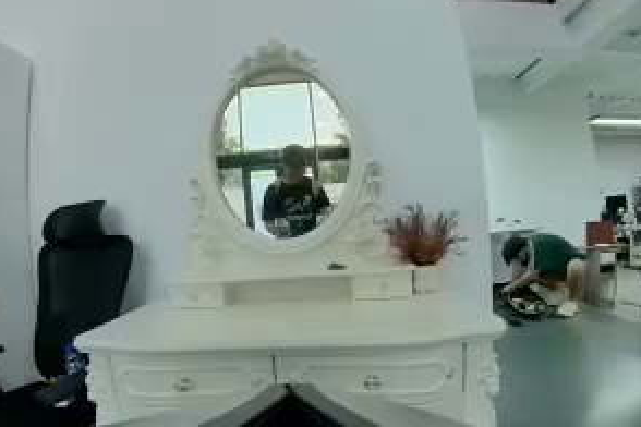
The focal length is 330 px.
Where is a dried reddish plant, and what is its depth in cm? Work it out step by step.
Location: (421, 236)
Edge pixels: (393, 245), (456, 220)
Span in the image = √((456 − 393)² + (245 − 220)²) = 68 px
Physical span ≈ 20.4 cm
Distance from the camera = focal length × physical span ÷ span in the image = 330 × 20.4 ÷ 68 = 99.0 cm
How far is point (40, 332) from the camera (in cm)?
108.5
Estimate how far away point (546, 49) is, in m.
2.40
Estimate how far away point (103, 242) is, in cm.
112.0
